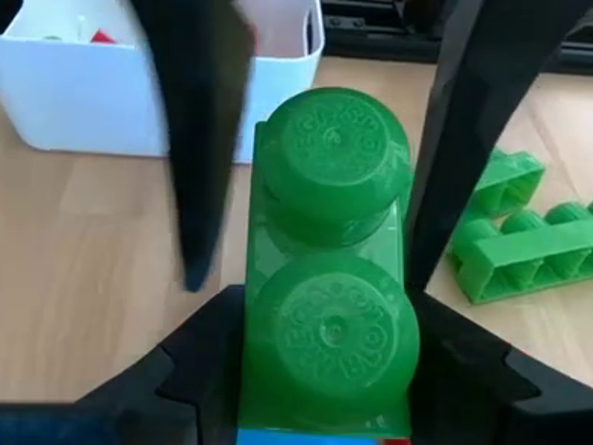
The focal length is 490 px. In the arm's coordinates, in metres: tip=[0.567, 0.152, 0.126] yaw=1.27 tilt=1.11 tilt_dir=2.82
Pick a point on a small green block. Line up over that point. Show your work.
Small green block: pixel (578, 244)
Where the gripper would land: (317, 299)
Offset right in the image: about 0.154 m
Offset up in the image: about 0.102 m
Image right, in the arm's axes = (cos(yaw), sin(yaw)) = (cos(1.27), sin(1.27)) = (0.296, 0.955)
Image up, in the arm's axes = (-sin(yaw), cos(yaw)) = (-0.955, 0.296)
Move = offset right * image right + offset up * image up = 0.154 * (0.296, 0.955) + 0.102 * (-0.955, 0.296) = (-0.052, 0.177) m
Goal = tip + move = (0.567, 0.152) + (-0.052, 0.177) = (0.515, 0.329) m
Length of the move = sqrt((-0.052)^2 + 0.177^2) = 0.184 m
Lined up already (within 0.02 m)? 0.184 >= 0.02, so no
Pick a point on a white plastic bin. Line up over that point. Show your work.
White plastic bin: pixel (77, 93)
Where the gripper would land: (317, 299)
Offset right in the image: about -0.114 m
Offset up in the image: about 0.169 m
Image right, in the arm's axes = (cos(yaw), sin(yaw)) = (cos(1.27), sin(1.27)) = (0.296, 0.955)
Image up, in the arm's axes = (-sin(yaw), cos(yaw)) = (-0.955, 0.296)
Move = offset right * image right + offset up * image up = -0.114 * (0.296, 0.955) + 0.169 * (-0.955, 0.296) = (-0.195, -0.059) m
Goal = tip + move = (0.567, 0.152) + (-0.195, -0.059) = (0.372, 0.093) m
Length of the move = sqrt((-0.195)^2 + (-0.059)^2) = 0.204 m
Lined up already (within 0.02 m)? 0.204 >= 0.02, so no
